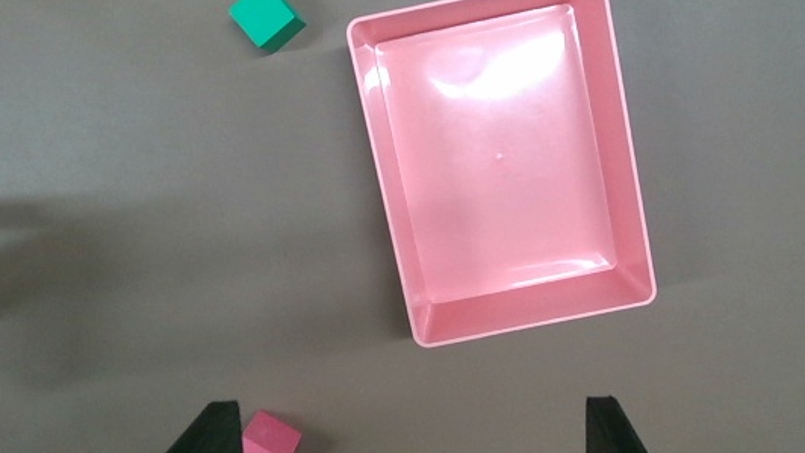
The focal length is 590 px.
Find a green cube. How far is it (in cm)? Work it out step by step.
Position in the image: (262, 12)
Edges: (246, 34), (286, 0)
Apparent size = √((286 − 246)² + (34 − 0)²) = 52 px
Actual size ≈ 5.3 cm
Depth = focal length × actual size ÷ apparent size = 590 × 5.3 ÷ 52 = 60.1 cm
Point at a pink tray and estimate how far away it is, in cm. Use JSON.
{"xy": [491, 91], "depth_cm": 63.8}
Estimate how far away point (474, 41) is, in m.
0.630
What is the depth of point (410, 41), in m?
0.630
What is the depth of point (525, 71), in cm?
63.5
